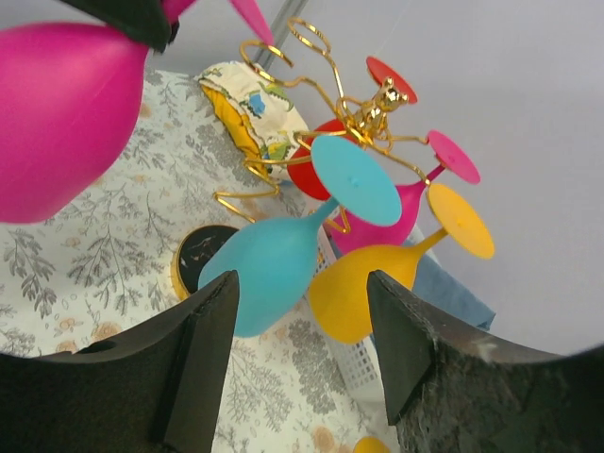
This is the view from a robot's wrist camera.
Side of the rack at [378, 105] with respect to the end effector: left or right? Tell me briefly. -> Right.
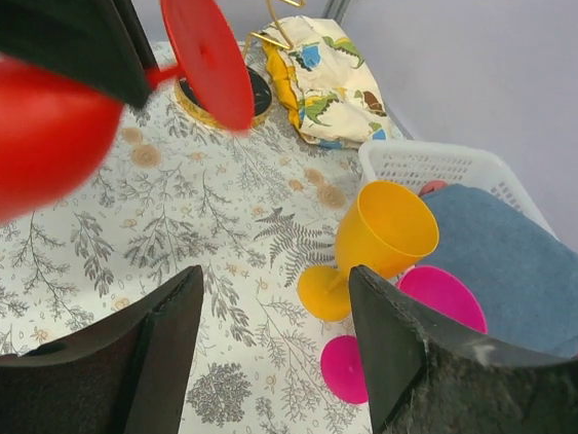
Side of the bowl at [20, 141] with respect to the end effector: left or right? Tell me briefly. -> Left.
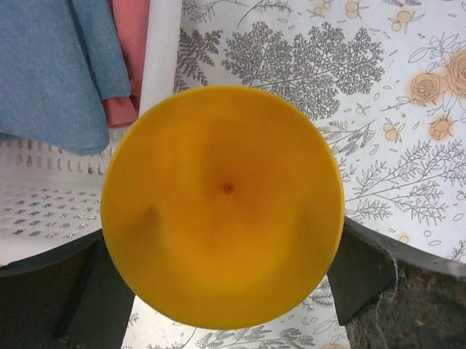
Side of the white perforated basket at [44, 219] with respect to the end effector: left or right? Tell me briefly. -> Left.
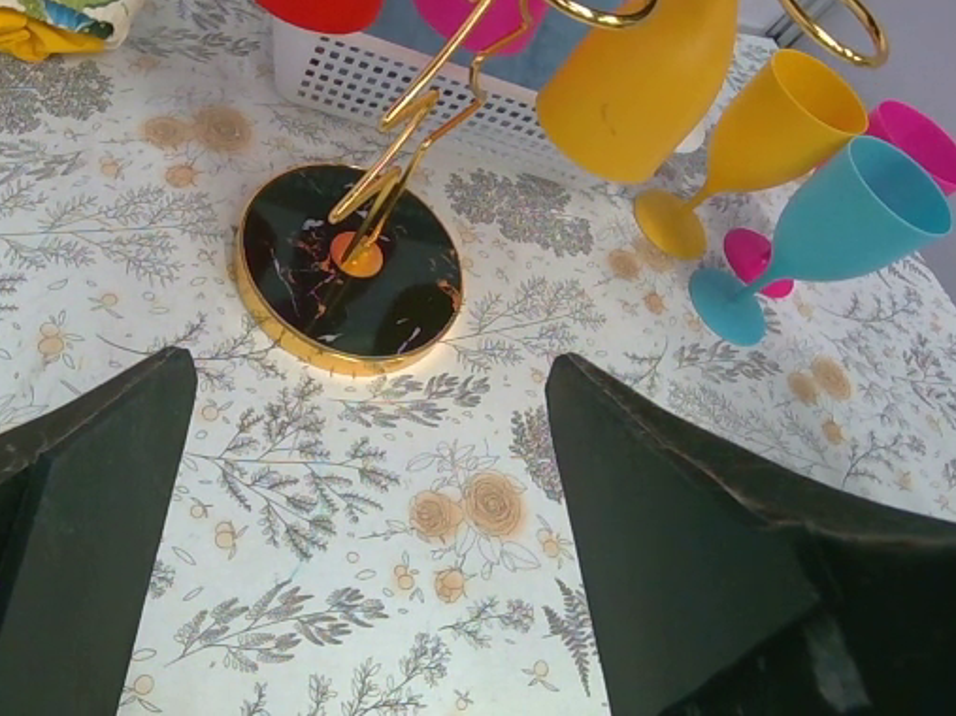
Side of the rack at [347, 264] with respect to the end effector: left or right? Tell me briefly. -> Left.
